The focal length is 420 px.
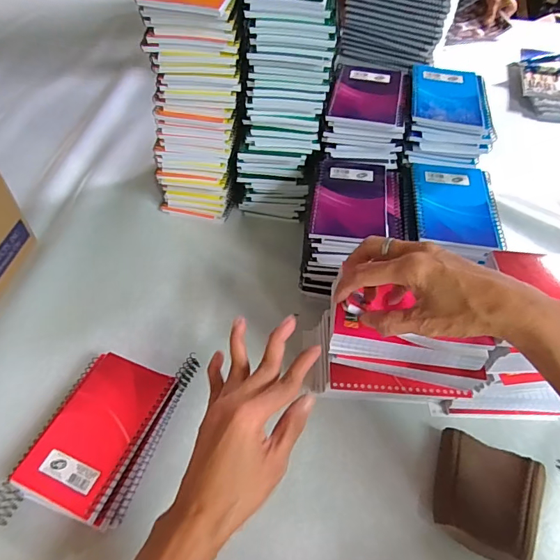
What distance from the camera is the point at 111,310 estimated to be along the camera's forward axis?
0.493 meters

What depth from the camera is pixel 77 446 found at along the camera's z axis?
381 mm

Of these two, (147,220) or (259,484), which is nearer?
(259,484)

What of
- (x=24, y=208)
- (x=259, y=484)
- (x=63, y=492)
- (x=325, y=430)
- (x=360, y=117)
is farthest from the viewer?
(x=24, y=208)

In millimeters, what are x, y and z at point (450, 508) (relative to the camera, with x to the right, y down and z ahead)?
(146, 194, 370)

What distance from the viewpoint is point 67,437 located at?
387mm

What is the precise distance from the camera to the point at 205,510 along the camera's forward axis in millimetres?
277

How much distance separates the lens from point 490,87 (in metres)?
0.861

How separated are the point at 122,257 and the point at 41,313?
0.357 feet

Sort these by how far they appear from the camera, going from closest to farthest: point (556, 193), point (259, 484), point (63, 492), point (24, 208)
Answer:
point (259, 484), point (63, 492), point (24, 208), point (556, 193)

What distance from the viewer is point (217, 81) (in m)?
0.457

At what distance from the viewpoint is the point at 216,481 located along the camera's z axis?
28.3cm

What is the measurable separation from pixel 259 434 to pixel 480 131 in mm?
412

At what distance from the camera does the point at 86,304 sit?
0.491m

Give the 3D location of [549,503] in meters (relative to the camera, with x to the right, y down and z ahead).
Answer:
(0.240, 0.198, 0.386)

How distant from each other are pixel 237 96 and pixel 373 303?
0.284m

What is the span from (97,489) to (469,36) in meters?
1.192

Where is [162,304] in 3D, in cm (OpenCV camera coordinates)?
(-14.1, 2.8, 51.0)

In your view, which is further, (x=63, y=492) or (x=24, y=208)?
(x=24, y=208)

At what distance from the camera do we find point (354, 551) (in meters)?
0.360

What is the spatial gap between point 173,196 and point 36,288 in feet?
0.679

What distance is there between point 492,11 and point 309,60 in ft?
2.919
